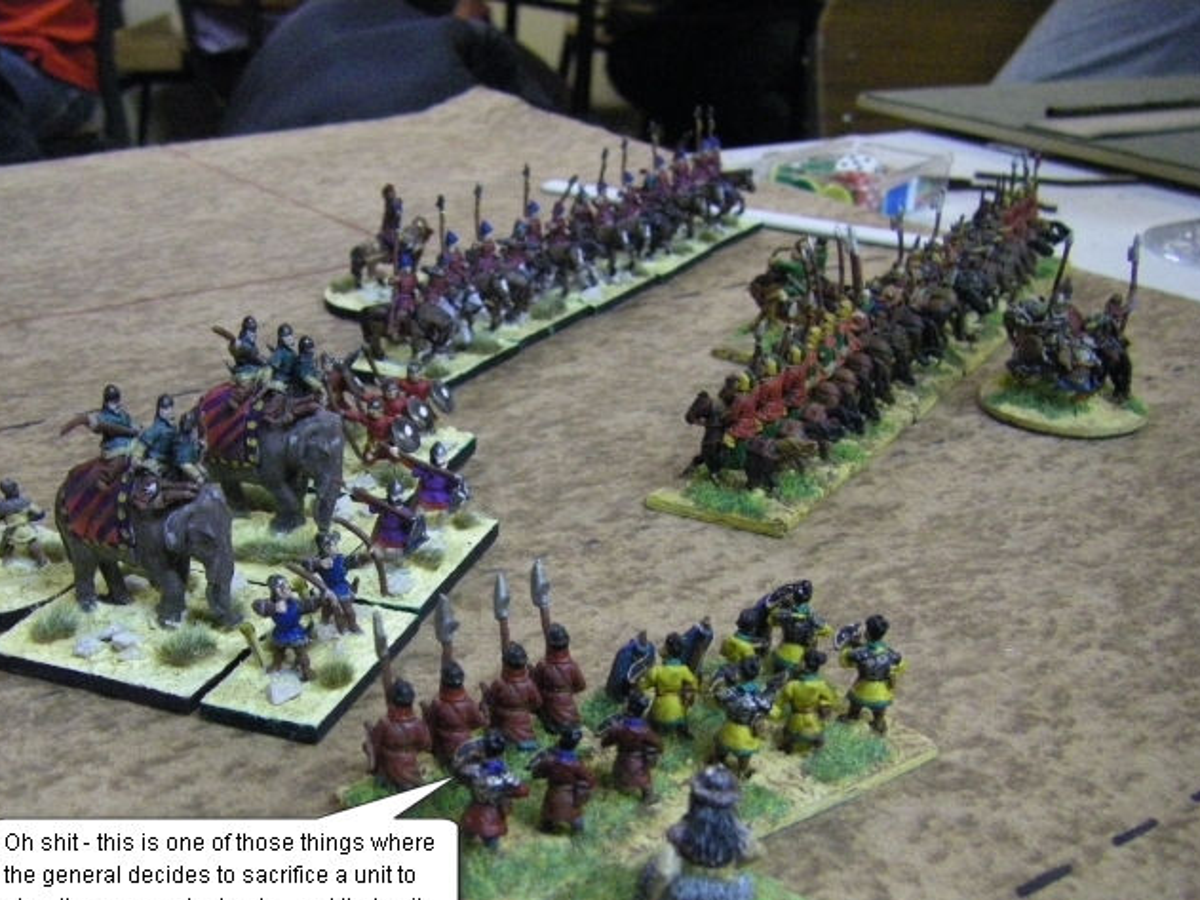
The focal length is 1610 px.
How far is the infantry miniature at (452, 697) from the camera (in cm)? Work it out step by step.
Opposite edges: (441, 595), (447, 768)
Real span: about 2.4 cm
Apparent span = sqrt((447 - 441)^2 + (768 - 595)^2) = 173 px
Distance from the camera = focal length * real span / apparent span = 1610 * 2.4 / 173 = 22.3 cm
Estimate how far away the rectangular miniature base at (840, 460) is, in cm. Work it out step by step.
Opposite edges: (647, 508), (1003, 332)
Real span: about 9.4 cm
Apparent span = sqrt((1003 - 647)^2 + (508 - 332)^2) = 397 px
Distance from the camera = focal length * real span / apparent span = 1610 * 9.4 / 397 = 38.1 cm
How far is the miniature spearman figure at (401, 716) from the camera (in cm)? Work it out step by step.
Opposite edges: (379, 611), (369, 770)
Real span: about 2.2 cm
Apparent span = sqrt((379 - 369)^2 + (770 - 611)^2) = 159 px
Distance from the camera = focal length * real span / apparent span = 1610 * 2.2 / 159 = 22.3 cm
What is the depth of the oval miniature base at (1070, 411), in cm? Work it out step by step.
Opposite edges: (977, 393), (1144, 426)
Real span: about 4.0 cm
Apparent span = sqrt((1144 - 977)^2 + (426 - 393)^2) = 170 px
Distance from the camera = focal length * real span / apparent span = 1610 * 4.0 / 170 = 37.9 cm
